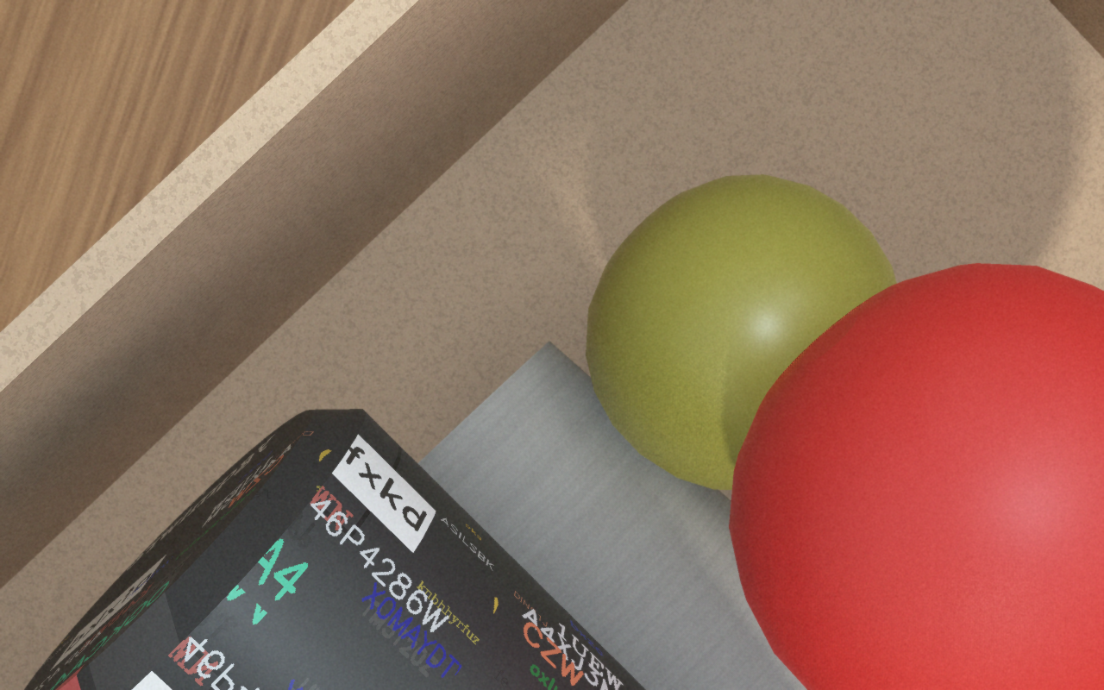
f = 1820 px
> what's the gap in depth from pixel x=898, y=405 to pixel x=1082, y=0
0.128 m
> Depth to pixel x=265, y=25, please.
0.415 m
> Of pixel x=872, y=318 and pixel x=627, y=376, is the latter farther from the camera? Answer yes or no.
yes
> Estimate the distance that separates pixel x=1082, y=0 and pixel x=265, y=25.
0.182 m
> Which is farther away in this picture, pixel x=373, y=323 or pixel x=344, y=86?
pixel x=373, y=323
